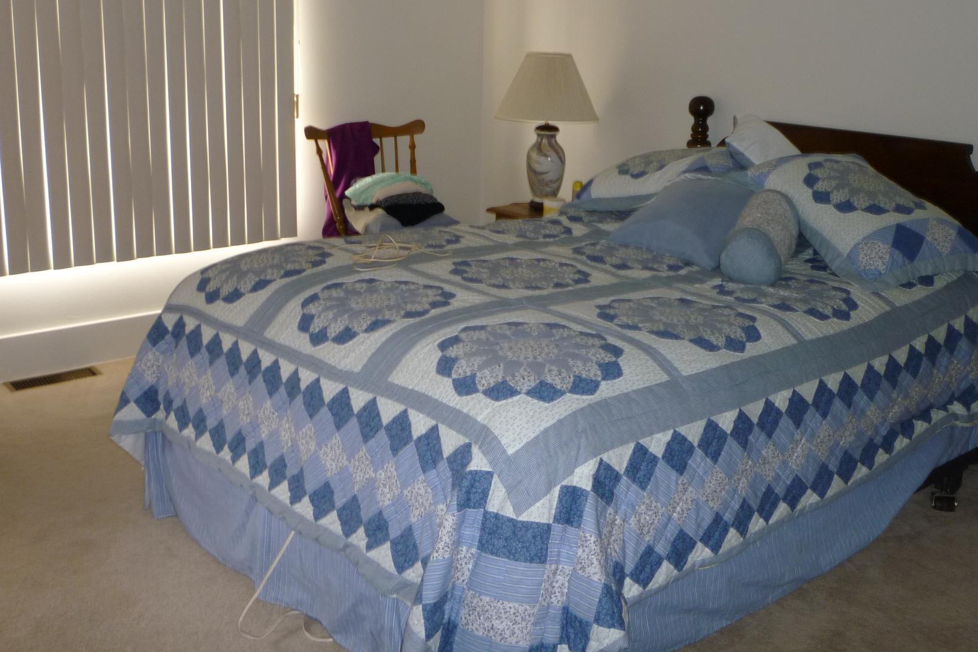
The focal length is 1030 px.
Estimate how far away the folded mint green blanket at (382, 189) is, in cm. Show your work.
Endpoints: (344, 196), (426, 180)
True span ≈ 33.2 cm
Span in pixels = √((426 - 344)² + (196 - 180)²) = 84 px
Distance from the camera = focal length · true span / span in pixels = 1030 · 33.2 / 84 = 407.1 cm
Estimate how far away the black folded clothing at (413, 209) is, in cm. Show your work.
Endpoints: (374, 205), (444, 210)
True span ≈ 26.3 cm
Span in pixels = √((444 - 374)² + (210 - 205)²) = 70 px
Distance from the camera = focal length · true span / span in pixels = 1030 · 26.3 / 70 = 387.0 cm
